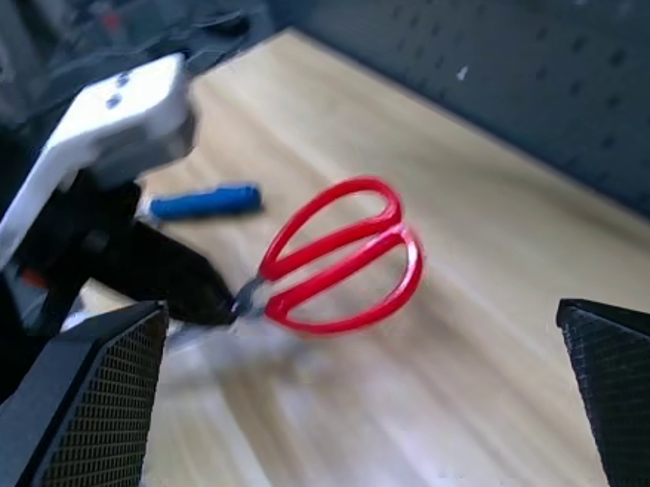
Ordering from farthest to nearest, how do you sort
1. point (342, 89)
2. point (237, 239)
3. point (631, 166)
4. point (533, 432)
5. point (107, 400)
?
point (342, 89)
point (237, 239)
point (631, 166)
point (533, 432)
point (107, 400)

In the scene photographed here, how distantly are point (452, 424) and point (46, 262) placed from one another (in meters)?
0.189

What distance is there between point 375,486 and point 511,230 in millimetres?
166

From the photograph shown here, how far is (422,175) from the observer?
400 mm

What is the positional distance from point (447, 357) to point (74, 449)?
0.799 feet

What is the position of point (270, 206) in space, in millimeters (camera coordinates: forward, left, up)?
(417, 39, 26)

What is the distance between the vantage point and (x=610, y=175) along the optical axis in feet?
1.073

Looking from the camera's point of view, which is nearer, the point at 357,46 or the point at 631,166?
the point at 631,166

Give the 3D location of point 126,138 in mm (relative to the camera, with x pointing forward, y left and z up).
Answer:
(207, 71, 38)

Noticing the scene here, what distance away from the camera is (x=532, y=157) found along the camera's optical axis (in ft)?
1.254

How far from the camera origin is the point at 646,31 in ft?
0.862

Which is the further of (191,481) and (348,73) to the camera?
(348,73)

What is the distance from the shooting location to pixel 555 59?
0.325m

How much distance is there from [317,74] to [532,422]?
15.21 inches

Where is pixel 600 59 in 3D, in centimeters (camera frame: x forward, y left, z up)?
(29.6, -13.7, 9.1)

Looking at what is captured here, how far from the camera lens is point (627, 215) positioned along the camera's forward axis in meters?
0.324

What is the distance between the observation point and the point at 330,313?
33.3 centimetres

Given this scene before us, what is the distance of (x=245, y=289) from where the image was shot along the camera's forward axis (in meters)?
0.328

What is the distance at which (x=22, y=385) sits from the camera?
0.068 meters

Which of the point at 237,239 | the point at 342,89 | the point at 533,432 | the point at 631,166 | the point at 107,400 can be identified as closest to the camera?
the point at 107,400

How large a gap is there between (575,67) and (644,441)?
27.9cm

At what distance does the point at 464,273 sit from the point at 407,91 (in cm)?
21.1
